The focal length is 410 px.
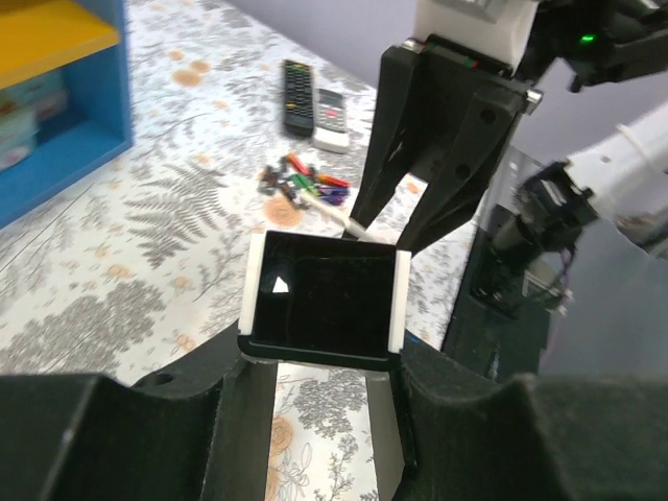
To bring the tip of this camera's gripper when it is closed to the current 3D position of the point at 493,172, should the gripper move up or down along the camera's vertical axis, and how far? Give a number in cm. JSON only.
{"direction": "up", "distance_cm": 6.5}

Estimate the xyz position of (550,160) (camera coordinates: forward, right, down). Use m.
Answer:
(0.754, 0.418, -0.175)

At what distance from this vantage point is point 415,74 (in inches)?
8.56

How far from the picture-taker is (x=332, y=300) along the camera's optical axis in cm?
8.6

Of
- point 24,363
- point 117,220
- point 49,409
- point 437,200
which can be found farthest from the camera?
point 117,220

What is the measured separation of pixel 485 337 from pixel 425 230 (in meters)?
0.29

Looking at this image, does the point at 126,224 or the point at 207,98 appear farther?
the point at 207,98

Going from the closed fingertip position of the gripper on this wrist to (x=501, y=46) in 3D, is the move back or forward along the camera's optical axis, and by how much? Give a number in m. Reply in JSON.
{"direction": "forward", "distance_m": 0.048}

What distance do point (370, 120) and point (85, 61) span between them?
41.1 cm

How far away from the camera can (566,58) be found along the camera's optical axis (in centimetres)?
27.8

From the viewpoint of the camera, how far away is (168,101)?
1.783 feet

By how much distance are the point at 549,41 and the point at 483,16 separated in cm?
9.5

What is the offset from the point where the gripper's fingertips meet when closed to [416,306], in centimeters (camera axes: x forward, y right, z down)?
(32.8, 10.7, 4.3)

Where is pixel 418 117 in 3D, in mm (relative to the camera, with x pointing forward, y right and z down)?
(248, 56, -83)

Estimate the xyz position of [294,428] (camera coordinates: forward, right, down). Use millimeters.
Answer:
(355, -27, 152)

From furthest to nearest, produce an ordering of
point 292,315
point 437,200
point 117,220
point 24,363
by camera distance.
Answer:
point 117,220, point 24,363, point 437,200, point 292,315

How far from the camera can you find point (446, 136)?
0.25m

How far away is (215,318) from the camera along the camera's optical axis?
15.35 inches

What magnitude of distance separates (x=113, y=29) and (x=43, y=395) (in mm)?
426

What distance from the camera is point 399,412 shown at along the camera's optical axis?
0.07 m

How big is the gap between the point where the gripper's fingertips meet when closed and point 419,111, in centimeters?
15.2

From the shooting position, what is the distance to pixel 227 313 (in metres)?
0.40

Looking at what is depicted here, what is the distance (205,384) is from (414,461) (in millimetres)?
37

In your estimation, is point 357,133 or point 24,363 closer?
point 24,363

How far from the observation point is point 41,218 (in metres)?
0.39

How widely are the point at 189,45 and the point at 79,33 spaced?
0.32 meters
